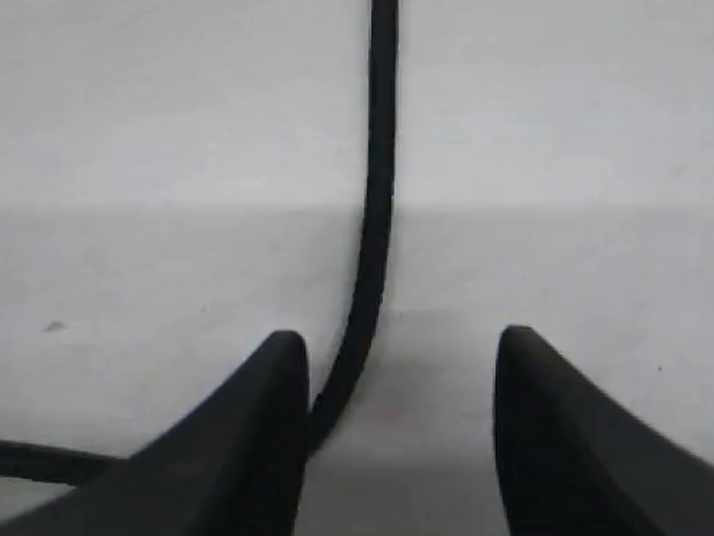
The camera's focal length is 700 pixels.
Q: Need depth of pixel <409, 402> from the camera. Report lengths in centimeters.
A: 16.7 centimeters from the camera.
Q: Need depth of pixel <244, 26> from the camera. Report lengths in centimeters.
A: 17.1 centimeters from the camera.
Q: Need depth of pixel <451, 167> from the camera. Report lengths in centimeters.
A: 16.8 centimeters from the camera.
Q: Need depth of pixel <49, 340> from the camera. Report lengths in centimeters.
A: 16.9 centimeters from the camera.
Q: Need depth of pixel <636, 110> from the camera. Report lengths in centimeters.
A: 16.8 centimeters from the camera.
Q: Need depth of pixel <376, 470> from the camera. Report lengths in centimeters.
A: 16.7 centimeters from the camera.
